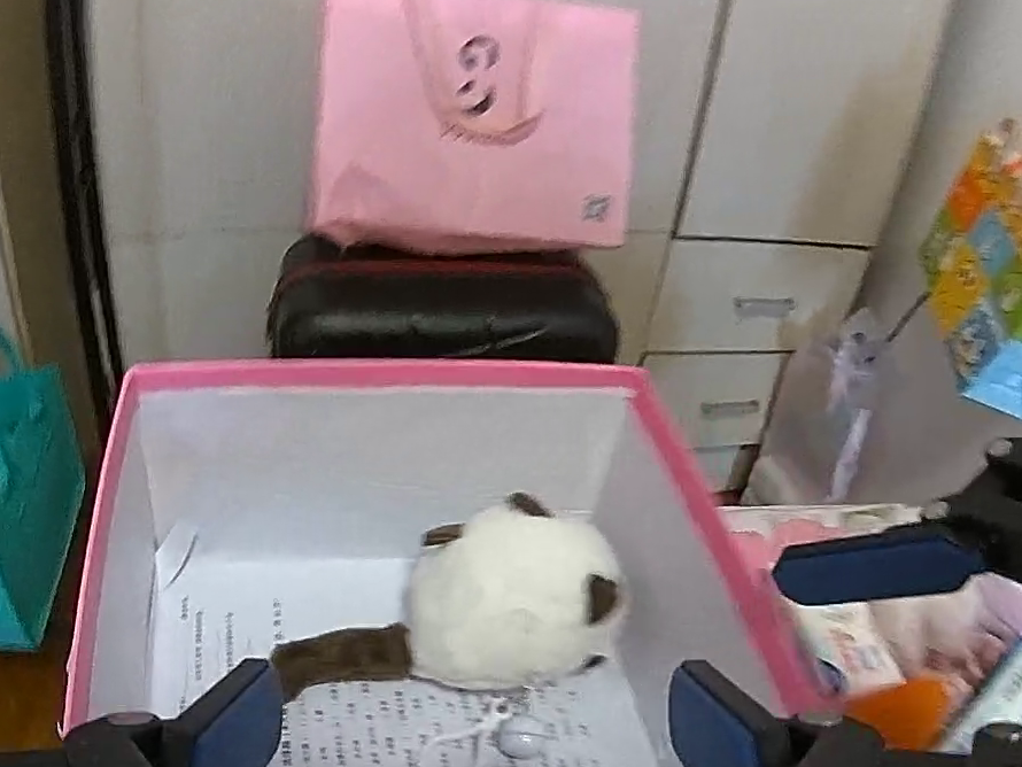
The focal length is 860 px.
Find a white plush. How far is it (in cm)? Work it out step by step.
Location: (498, 603)
Edge pixels: (517, 509), (517, 688)
Size in pixels = 688 − 509 = 179 px
Real size ≈ 6.6 cm
Distance from the camera = focal length × real size / size in pixels = 860 × 6.6 / 179 = 31.7 cm
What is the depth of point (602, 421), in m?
0.35
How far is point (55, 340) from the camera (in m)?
1.13
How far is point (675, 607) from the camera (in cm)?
30.6
